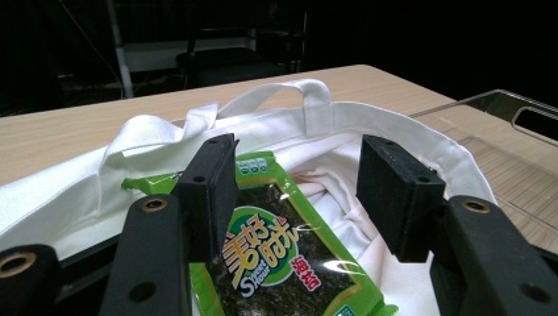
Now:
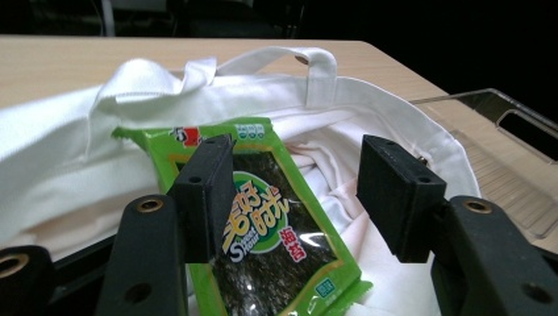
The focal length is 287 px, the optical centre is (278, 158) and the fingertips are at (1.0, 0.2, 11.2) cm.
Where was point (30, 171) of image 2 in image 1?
[48, 231]
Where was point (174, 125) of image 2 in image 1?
[177, 170]
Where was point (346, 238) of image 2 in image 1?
[365, 262]
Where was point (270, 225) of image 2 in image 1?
[281, 256]
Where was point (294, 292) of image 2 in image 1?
out of view
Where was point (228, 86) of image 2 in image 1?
[228, 126]
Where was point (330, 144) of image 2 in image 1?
[338, 167]
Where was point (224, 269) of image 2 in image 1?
[235, 305]
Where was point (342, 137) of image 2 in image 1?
[348, 159]
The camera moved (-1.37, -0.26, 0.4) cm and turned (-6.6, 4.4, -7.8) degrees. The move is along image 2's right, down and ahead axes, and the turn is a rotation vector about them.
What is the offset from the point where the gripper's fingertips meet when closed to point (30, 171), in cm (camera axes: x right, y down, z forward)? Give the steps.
In image 1: (48, 231)
Lens distortion: small
Without the rotation = (48, 231) rotated by (6.6, -4.4, 7.8) degrees = (8, 166)
Shift in x = 8 - 30 = -22 px
Pixels from centre = 8 - 278 = -270 px
Depth = (focal length × move right - pixels from centre × move ahead) / shift = (287 × (-1.37) - (-270) × 0.4) / (-22) = (-393.19 - (-108)) / (-22) = -285.19 / (-22) = 13.0 cm
Right of the camera ≈ -11.4 cm
Down from the camera ≈ 0.6 cm
Offset = (right, down, depth) - fingertips = (-11.4, 0.6, 13.0) - (1.0, 0.2, 11.2) = (-12.4, 0.4, 1.8) cm
Between the fingers? no
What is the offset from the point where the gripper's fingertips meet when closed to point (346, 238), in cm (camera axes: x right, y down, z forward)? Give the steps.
In image 1: (365, 262)
Lens distortion: small
Without the rotation = (365, 262) rotated by (6.6, -4.4, 7.8) degrees = (327, 233)
Shift in x = 327 - 346 = -19 px
Pixels from centre = 327 - 278 = 49 px
Depth = (focal length × move right - pixels from centre × move ahead) / shift = (287 × (-1.37) - 49 × 0.4) / (-19) = (-393.19 - 19.6) / (-19) = -412.79 / (-19) = 21.7 cm
Right of the camera ≈ 5.2 cm
Down from the camera ≈ 6.2 cm
Offset = (right, down, depth) - fingertips = (5.2, 6.2, 21.7) - (1.0, 0.2, 11.2) = (4.2, 6.0, 10.5) cm
Between the fingers? no
